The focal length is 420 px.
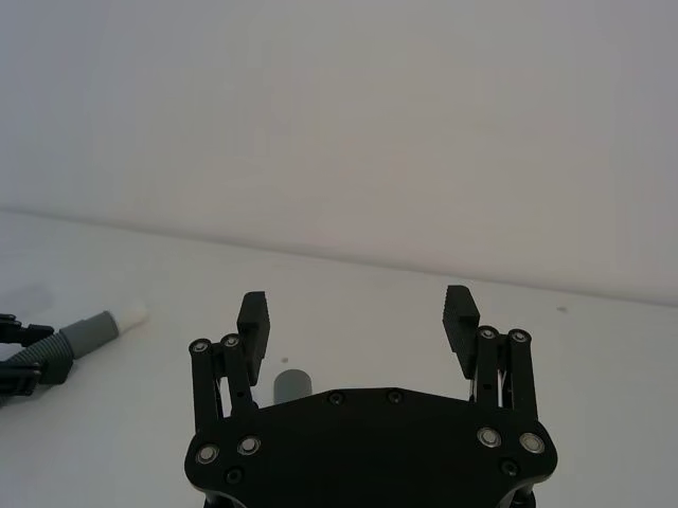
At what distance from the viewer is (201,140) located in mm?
538

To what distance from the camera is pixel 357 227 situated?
0.542 metres

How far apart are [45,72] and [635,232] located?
2.485 feet

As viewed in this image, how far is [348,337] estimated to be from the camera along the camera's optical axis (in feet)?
1.389

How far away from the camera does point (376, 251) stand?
0.552 meters

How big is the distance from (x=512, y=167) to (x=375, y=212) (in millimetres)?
166

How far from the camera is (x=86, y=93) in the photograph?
546 mm

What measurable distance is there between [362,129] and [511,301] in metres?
0.259

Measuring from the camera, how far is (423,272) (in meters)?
0.537

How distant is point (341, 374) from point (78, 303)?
12.21 inches

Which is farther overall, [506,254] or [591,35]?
[506,254]

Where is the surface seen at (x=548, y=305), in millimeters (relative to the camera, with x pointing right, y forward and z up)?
(233, 466, -58)

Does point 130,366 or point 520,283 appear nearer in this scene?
point 130,366

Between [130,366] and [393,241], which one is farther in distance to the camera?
[393,241]

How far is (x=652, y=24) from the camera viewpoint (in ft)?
1.227

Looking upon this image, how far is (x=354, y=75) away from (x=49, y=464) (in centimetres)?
43.8

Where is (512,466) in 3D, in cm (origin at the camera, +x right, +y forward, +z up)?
(4.2, 10.1, -5.2)

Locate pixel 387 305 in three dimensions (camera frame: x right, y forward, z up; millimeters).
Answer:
(52, 474, -59)

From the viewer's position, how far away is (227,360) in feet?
0.474

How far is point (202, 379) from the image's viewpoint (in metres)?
0.139

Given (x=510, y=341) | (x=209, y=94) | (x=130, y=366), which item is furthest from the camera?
(x=209, y=94)

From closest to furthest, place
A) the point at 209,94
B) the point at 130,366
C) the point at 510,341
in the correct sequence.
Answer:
the point at 510,341 → the point at 130,366 → the point at 209,94

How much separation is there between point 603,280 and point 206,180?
0.522 m
